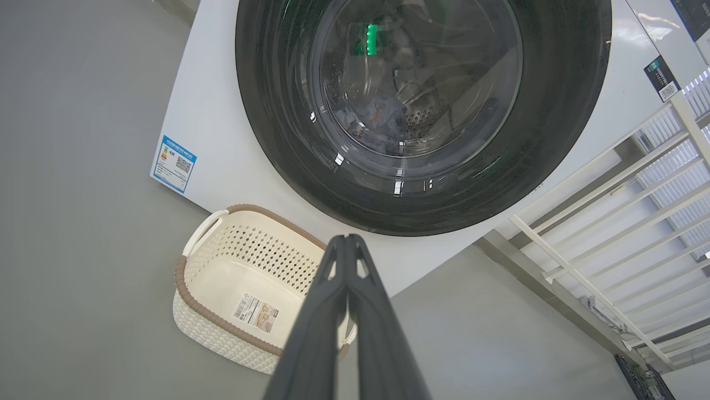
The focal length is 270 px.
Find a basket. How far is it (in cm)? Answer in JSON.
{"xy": [250, 260], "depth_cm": 55.2}
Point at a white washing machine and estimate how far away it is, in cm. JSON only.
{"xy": [422, 103], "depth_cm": 41.7}
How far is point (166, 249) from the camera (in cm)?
48.9
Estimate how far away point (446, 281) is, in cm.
96.7
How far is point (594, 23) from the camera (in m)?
0.27
